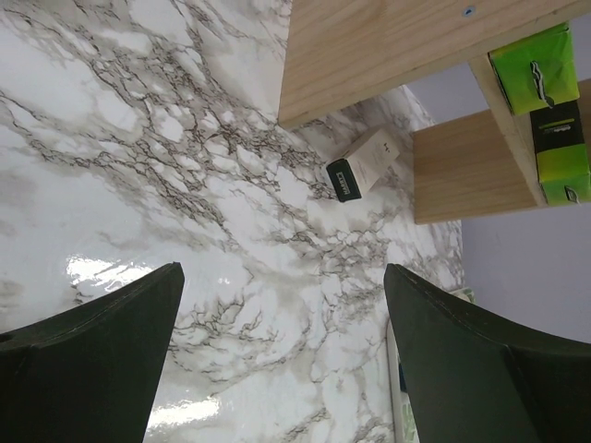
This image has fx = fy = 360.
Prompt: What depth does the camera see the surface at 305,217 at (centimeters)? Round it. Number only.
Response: 43

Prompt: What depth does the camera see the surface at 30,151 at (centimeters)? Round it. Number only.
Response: 22

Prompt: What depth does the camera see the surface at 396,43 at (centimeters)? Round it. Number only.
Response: 33

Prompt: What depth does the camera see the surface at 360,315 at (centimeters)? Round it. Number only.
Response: 50

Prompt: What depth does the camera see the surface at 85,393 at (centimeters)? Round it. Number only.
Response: 8

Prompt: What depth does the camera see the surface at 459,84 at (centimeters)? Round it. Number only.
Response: 78

